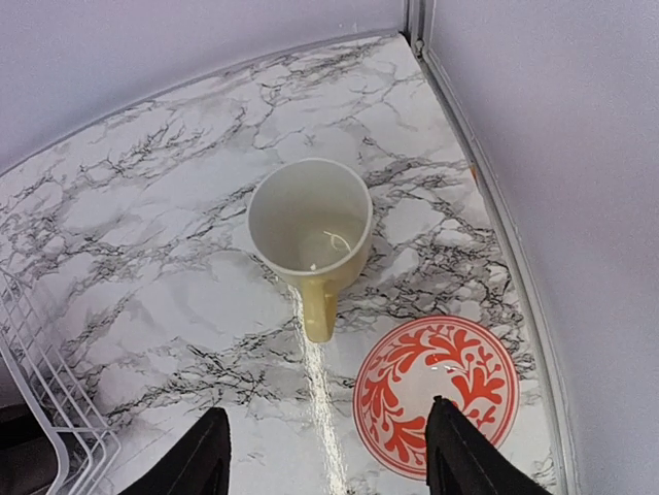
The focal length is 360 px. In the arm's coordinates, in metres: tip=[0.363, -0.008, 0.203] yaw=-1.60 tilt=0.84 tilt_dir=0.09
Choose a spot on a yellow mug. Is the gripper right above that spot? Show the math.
Yellow mug: pixel (310, 213)
Where the gripper would land: (352, 395)
Gap right in the picture ≈ -0.027 m
Gap up in the picture ≈ 0.140 m
Picture right, in the arm's axes = (cos(yaw), sin(yaw)) = (cos(-1.60), sin(-1.60)) = (-0.029, -1.000)
Picture up, in the arm's axes = (-sin(yaw), cos(yaw)) = (1.000, -0.029)
Move = gap right * picture right + gap up * picture up = -0.027 * (-0.029, -1.000) + 0.140 * (1.000, -0.029) = (0.141, 0.023) m
New position = tip + move = (0.363, -0.008) + (0.141, 0.023) = (0.504, 0.015) m
Distance to move = sqrt(0.141^2 + 0.023^2) = 0.143 m
Lined up (within 0.02 m)? 0.143 >= 0.02, so no
